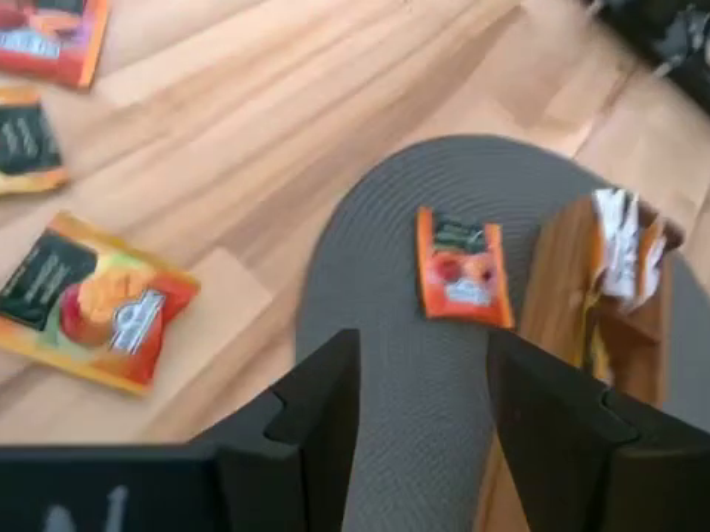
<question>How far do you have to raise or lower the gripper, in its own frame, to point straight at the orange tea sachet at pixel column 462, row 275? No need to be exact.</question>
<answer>Down by 5 centimeters.</answer>
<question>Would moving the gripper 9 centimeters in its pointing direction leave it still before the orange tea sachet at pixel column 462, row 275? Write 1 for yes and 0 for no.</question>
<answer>1</answer>
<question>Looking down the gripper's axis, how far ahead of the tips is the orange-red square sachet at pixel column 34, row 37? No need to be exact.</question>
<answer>19 centimeters.</answer>
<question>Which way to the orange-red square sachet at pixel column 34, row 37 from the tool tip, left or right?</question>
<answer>Left.</answer>
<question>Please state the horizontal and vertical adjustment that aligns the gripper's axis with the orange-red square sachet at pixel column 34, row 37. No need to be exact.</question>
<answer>Left by 20 centimeters; up by 9 centimeters.</answer>
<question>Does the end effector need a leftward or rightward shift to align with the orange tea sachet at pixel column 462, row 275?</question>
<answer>Right.</answer>
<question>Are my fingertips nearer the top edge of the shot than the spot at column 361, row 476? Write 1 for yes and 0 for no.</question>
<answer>1.</answer>
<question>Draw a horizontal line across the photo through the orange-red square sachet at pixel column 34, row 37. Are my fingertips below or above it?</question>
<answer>Below.</answer>
